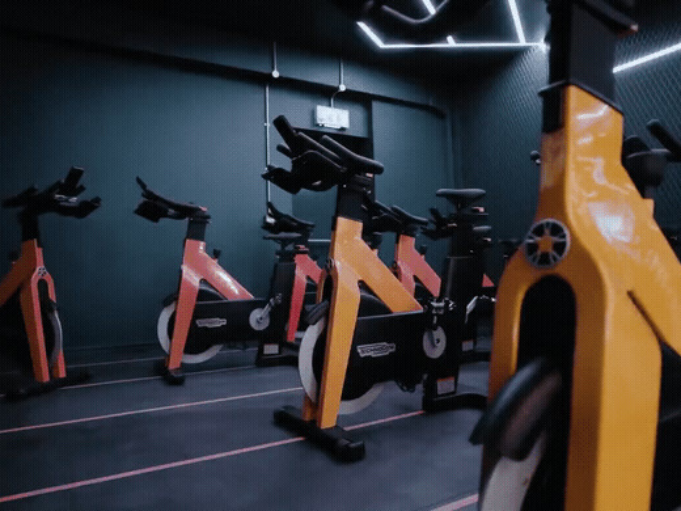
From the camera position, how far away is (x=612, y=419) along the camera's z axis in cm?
68

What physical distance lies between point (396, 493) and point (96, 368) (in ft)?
9.57

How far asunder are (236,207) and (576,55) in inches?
176

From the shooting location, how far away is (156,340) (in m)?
4.51

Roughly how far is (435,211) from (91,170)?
3239 millimetres

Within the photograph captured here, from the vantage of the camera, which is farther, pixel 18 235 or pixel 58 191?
pixel 18 235

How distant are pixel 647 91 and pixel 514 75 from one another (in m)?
1.65

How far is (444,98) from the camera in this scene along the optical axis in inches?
264

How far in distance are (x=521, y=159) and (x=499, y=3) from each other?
1798 millimetres

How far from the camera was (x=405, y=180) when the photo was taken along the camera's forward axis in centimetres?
629

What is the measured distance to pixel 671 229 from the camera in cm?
289

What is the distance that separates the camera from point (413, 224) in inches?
143

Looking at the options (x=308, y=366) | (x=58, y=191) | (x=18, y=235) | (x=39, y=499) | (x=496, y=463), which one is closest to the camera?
(x=496, y=463)

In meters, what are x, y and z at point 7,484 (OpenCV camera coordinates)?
(-1.25, 0.86, 1.65)

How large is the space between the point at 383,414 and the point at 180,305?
162 centimetres

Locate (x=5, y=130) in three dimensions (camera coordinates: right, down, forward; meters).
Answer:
(-3.00, -1.12, 3.93)

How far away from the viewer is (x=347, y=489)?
5.27 ft

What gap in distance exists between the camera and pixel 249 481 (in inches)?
65.6

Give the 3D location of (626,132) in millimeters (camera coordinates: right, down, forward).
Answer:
(2782, -1198, 4731)

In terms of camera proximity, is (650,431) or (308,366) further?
(308,366)

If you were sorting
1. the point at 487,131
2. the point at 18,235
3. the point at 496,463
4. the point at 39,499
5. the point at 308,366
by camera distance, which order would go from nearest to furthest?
the point at 496,463 < the point at 39,499 < the point at 308,366 < the point at 18,235 < the point at 487,131

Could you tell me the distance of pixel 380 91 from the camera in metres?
6.04

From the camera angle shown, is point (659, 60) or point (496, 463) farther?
point (659, 60)
